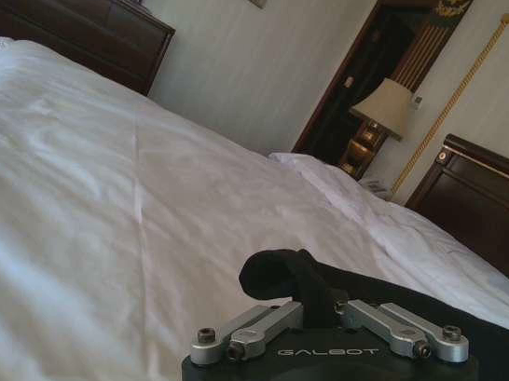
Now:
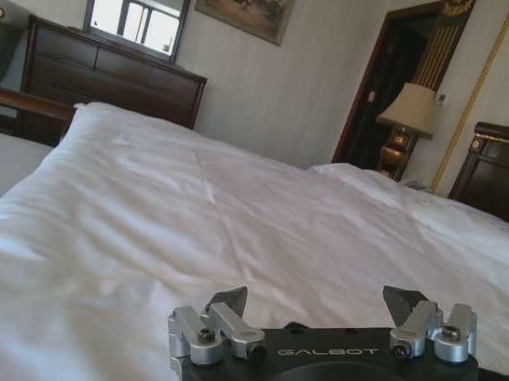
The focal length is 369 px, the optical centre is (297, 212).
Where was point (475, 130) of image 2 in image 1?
[445, 142]
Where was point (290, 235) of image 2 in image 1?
[228, 273]
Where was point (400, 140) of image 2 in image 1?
[369, 136]
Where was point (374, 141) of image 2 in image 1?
[343, 127]
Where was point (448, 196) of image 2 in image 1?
[406, 203]
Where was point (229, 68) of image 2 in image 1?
[203, 22]
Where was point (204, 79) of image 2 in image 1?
[172, 30]
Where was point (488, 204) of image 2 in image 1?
[443, 218]
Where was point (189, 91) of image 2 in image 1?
[153, 40]
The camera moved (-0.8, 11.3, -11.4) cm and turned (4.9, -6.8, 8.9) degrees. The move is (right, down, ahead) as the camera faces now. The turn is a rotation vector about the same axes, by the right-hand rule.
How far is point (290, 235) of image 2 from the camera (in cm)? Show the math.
Match in image 1: (228, 273)
Lens distortion: small
With the camera's turn undone = (228, 273) rotated by (-4.9, 6.8, -8.9) degrees = (284, 311)
Shift in y = 311 - 235 = 76 px
Pixels from centre = 311 - 212 = 99 px
Depth = (focal length * move down - pixels from centre * move ahead) / shift = (369 * 11.3 - 99 * (-11.4)) / 76 = (4169.7 - (-1128.6)) / 76 = 5298.3 / 76 = 69.7 cm
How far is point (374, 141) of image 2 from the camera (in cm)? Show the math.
Match in image 1: (343, 127)
Lens distortion: small
With the camera's turn undone = (343, 127) rotated by (-4.9, 6.8, -8.9) degrees = (376, 149)
Shift in y = 149 - 141 = 8 px, too small to triangulate
Estimated depth ~ 389.0 cm
